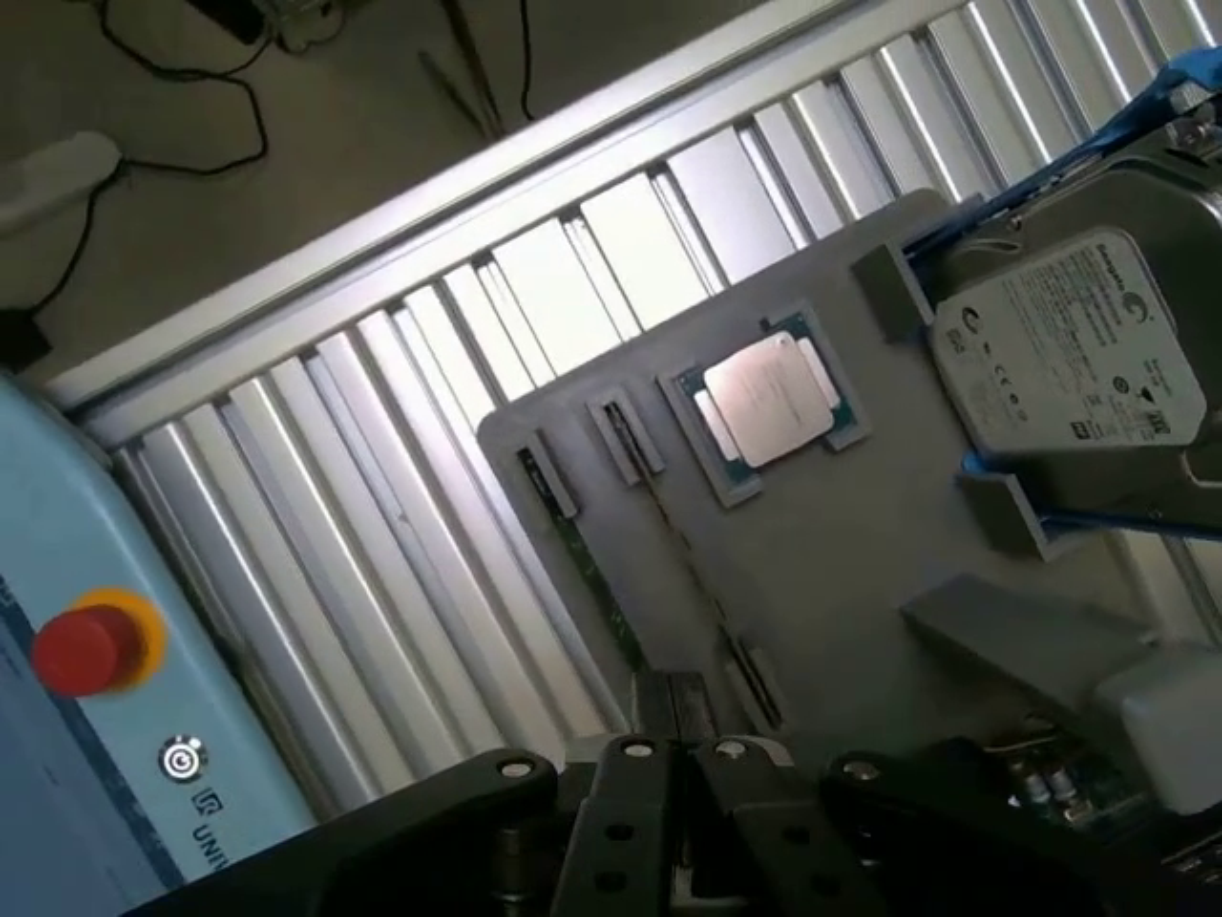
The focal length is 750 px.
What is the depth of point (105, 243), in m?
1.12
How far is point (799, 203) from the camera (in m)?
0.30
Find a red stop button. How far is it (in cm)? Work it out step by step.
Position in the image: (86, 650)
Opposite edges: (77, 609), (97, 692)
Apparent size = sqrt((97 - 77)^2 + (692 - 609)^2) = 85 px
Real size: about 2.8 cm
Depth = focal length * real size / apparent size = 750 * 2.8 / 85 = 24.7 cm
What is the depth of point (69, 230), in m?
1.12
